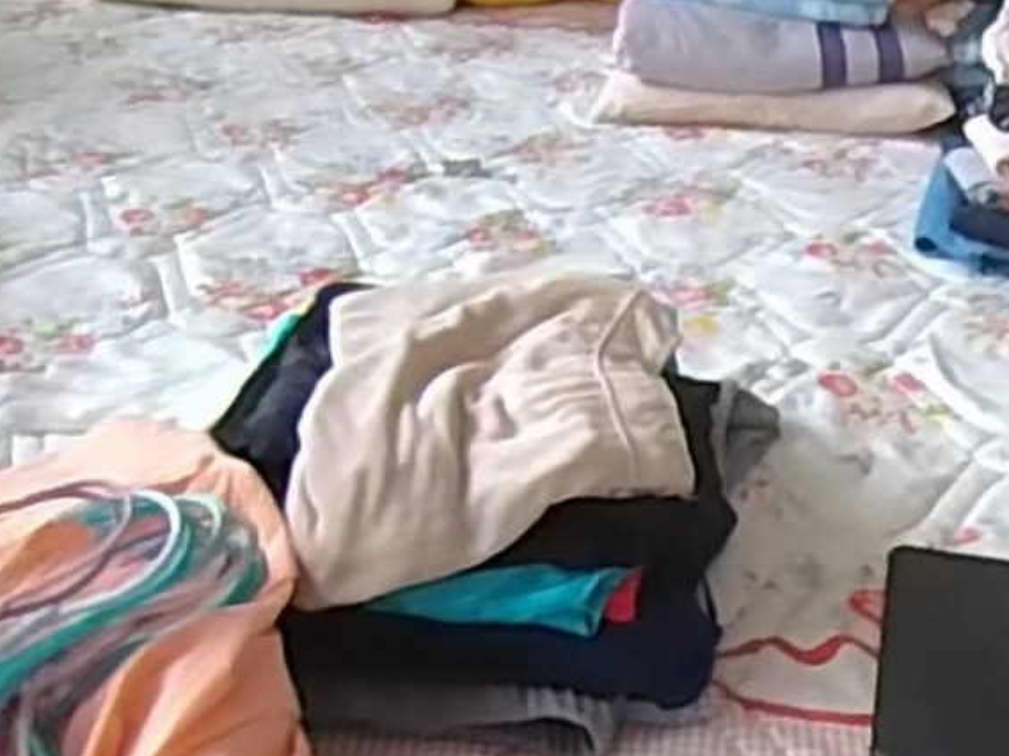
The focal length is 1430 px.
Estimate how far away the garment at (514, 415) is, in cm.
70.3
